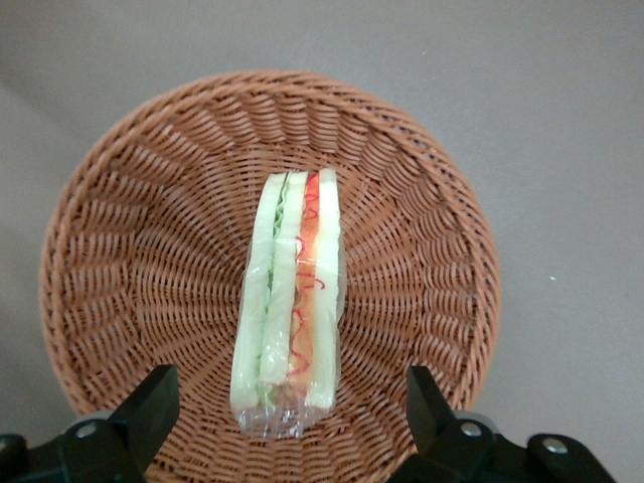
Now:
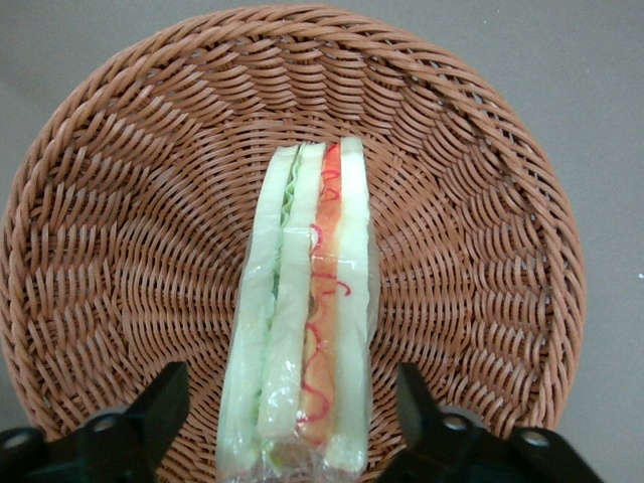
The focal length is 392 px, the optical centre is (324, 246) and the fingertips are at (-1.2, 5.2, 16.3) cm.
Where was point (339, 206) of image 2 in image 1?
[317, 223]
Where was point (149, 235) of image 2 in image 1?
[162, 241]
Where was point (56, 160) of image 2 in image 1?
[94, 181]
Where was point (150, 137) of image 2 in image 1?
[167, 163]
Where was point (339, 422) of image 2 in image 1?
[316, 374]
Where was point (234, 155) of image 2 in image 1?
[234, 178]
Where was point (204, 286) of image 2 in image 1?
[207, 283]
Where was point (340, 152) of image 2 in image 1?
[319, 180]
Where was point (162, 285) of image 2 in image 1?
[172, 282]
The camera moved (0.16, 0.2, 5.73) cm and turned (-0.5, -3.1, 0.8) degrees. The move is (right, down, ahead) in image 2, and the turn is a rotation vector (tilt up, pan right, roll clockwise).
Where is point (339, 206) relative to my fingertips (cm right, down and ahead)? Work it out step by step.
Match in image 1: (317, 223)
Lens distortion: small, but the parallax is too slight for a reliable depth
Estimated depth ≈ 16.4 cm
Right of the camera = (x - centre x) · depth / focal length = (339 - 324) · 16.4 / 392 = 0.6 cm
Down from the camera = (y - centre y) · depth / focal length = (206 - 246) · 16.4 / 392 = -1.7 cm
Offset = (right, down, depth) - fingertips = (0.6, -1.7, 16.4) - (-1.2, 5.2, 16.3) = (1.8, -6.9, 0.1) cm
Between the fingers? no
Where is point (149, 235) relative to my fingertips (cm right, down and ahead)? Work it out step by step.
Match in image 1: (162, 241)
Lens distortion: small
Corrected for the turn = (162, 241) rotated by (0.5, 3.1, -0.8) degrees = (186, 240)
Parallax in x = 186 - 149 = 37 px
Pixels from centre = 186 - 324 = -138 px
Depth = (focal length · move right - pixels from centre · move ahead) / parallax = (392 · 0.16 - (-138) · 5.73) / 37 = (62.72 - (-790.74)) / 37 = 853.46 / 37 = 23.1 cm
Right of the camera = (x - centre x) · depth / focal length = (149 - 324) · 23.1 / 392 = -10.3 cm
Down from the camera = (y - centre y) · depth / focal length = (235 - 246) · 23.1 / 392 = -0.6 cm
Offset = (right, down, depth) - fingertips = (-10.3, -0.6, 23.1) - (-1.2, 5.2, 16.3) = (-9.1, -5.8, 6.8) cm
Between the fingers? no
